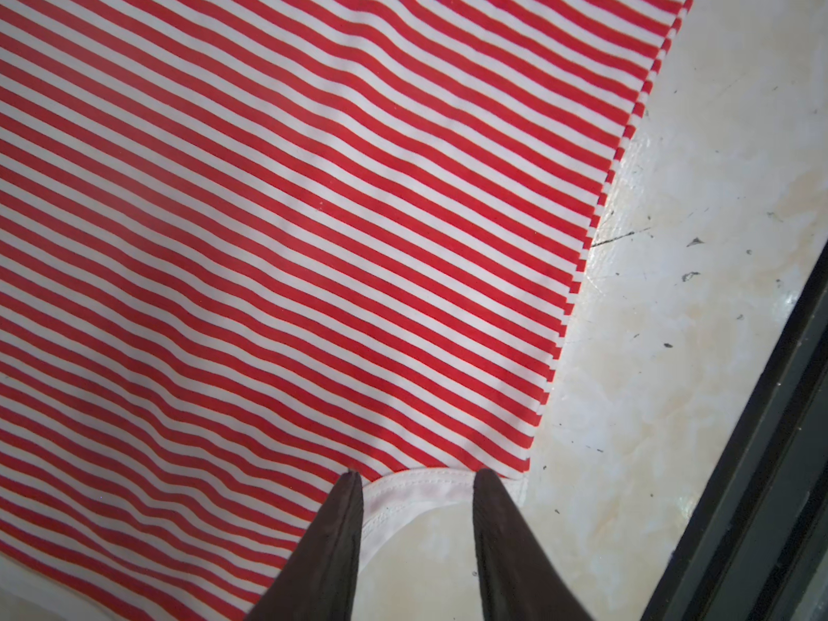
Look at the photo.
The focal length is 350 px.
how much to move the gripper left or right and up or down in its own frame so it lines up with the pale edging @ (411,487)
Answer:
Shift 0.1in to the right and 2.3in down.
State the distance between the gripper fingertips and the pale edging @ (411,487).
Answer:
3.0in away.
